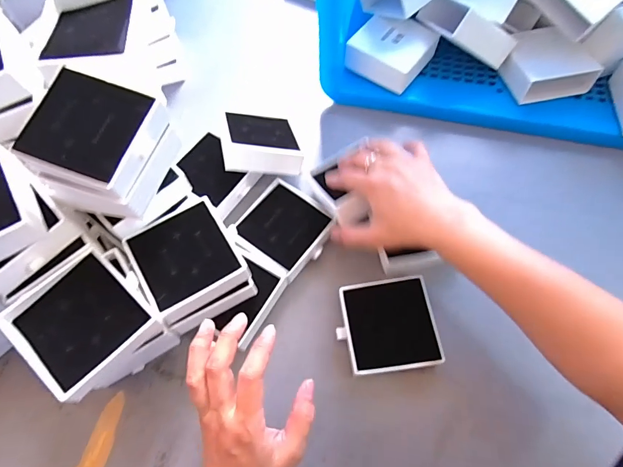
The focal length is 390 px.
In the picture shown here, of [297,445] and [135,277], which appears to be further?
[135,277]

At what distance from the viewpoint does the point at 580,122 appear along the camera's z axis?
1.641ft

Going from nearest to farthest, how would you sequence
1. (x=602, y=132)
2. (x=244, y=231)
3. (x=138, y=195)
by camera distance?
(x=138, y=195) < (x=244, y=231) < (x=602, y=132)

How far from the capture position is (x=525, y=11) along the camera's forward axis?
0.527 m

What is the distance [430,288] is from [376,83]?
0.282 m

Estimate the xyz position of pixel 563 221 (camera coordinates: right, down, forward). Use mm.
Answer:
(380, -18, 592)

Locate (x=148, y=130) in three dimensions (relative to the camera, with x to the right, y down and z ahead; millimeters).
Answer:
(-133, -84, 317)

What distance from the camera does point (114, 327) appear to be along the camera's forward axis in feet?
1.041

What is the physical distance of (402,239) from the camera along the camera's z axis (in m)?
0.367

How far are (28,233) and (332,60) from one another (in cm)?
37.5

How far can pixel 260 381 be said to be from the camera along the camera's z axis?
0.295 meters

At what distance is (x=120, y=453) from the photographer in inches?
15.12

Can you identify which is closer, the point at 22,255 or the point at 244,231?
the point at 22,255

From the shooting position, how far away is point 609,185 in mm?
535

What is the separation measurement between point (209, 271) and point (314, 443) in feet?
0.657

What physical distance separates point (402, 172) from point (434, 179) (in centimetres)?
3.1

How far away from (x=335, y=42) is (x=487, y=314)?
35.2cm

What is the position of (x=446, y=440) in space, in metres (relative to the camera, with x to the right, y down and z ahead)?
(0.130, 0.199, 0.376)

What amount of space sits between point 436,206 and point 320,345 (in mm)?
189

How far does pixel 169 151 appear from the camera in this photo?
14.12 inches

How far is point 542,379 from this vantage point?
0.375m

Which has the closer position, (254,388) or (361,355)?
(254,388)

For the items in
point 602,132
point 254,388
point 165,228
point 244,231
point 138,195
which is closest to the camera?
point 254,388
